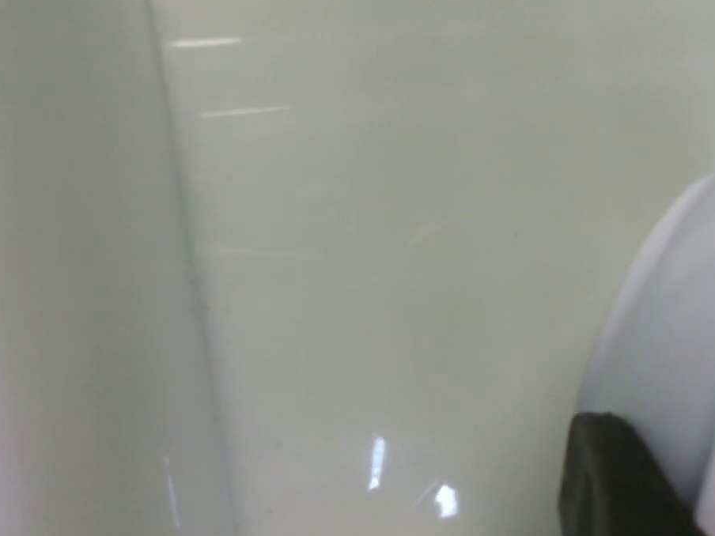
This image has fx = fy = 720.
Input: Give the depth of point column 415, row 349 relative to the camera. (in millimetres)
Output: 211mm.
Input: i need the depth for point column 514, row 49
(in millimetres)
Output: 215mm from the camera.
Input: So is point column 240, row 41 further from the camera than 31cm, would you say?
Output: no
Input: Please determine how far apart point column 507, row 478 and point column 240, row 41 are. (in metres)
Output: That's roughly 0.150m.
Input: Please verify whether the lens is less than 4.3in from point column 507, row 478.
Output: no
